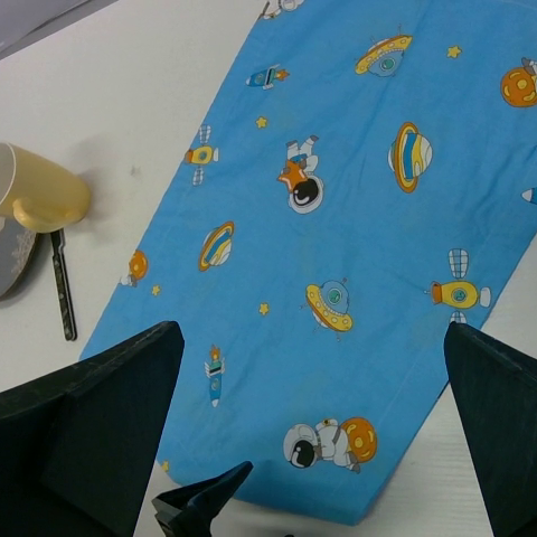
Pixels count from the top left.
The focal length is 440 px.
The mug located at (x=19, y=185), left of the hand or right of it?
left

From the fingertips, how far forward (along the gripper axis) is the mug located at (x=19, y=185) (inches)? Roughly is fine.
11

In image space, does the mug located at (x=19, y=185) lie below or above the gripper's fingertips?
above

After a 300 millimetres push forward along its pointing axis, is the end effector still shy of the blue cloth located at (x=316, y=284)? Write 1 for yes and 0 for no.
0

